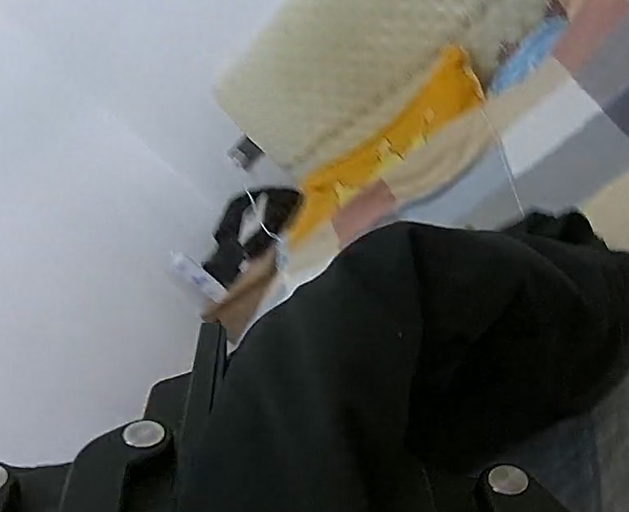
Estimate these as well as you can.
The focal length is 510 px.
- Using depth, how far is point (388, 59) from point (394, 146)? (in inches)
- It comes to 10.8 inches.
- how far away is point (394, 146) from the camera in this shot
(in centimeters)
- It's roughly 114.4 centimeters from the lens.
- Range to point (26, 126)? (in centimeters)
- Point (26, 126) sits about 155.9 centimeters away.
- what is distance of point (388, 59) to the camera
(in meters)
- The depth is 1.242 meters.
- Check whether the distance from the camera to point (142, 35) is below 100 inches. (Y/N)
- Y.
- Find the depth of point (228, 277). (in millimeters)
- Close to 1712 millimeters.
